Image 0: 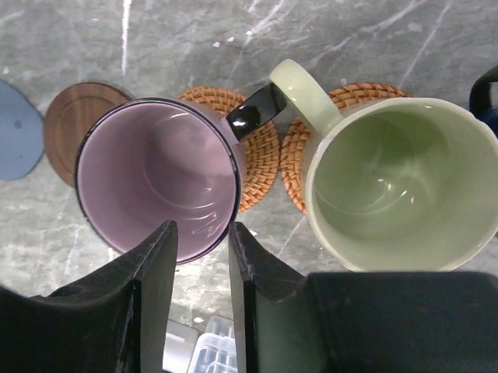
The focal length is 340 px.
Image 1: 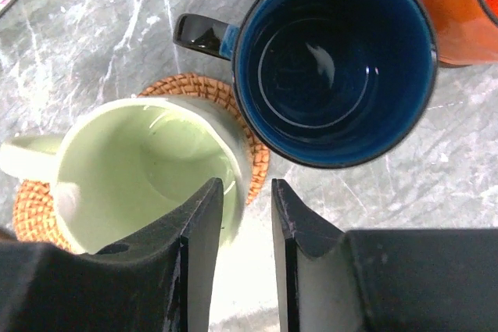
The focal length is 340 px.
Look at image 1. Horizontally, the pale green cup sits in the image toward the left.
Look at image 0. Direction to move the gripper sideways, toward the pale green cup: right.
